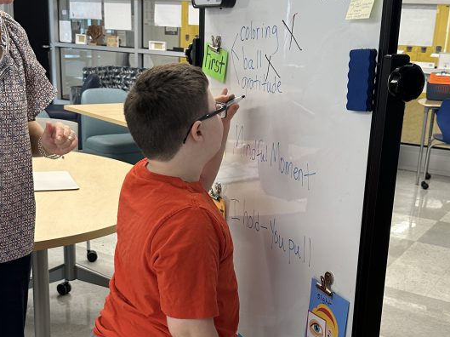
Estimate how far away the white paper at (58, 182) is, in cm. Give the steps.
Opposite edges: (33, 188), (78, 186)
Real span ≈ 20.7 cm
Span in pixels = √((78 - 33)² + (188 - 186)²) = 45 px
Focal length ≈ 610 px
Distance from the camera = focal length × real span / span in pixels = 610 × 20.7 / 45 = 280.6 cm
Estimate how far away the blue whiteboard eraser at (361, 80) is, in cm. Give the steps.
Opposite edges: (363, 48), (359, 113)
Real span ≈ 10.9 cm
Span in pixels = √((363 - 359)² + (113 - 48)²) = 65 px
Distance from the camera = focal length × real span / span in pixels = 610 × 10.9 / 65 = 102.3 cm
